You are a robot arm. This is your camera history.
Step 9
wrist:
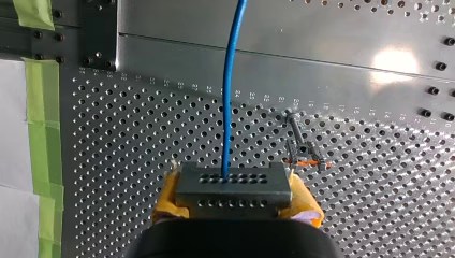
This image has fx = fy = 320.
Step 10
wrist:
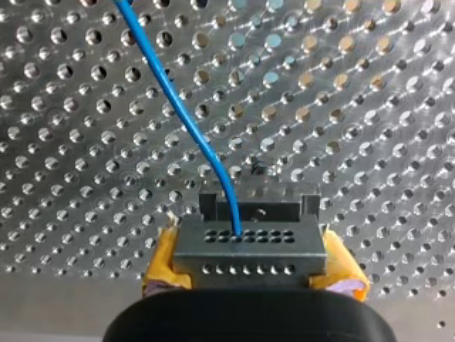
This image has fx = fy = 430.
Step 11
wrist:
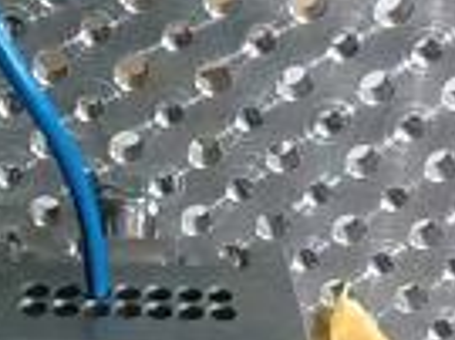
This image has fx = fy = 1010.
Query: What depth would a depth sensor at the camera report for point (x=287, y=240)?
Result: 27.5 centimeters
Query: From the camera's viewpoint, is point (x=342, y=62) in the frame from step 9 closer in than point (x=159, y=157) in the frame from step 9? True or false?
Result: True
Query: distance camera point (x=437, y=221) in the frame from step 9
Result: 46.8 centimeters
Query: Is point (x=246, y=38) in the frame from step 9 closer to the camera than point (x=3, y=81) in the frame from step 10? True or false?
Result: False
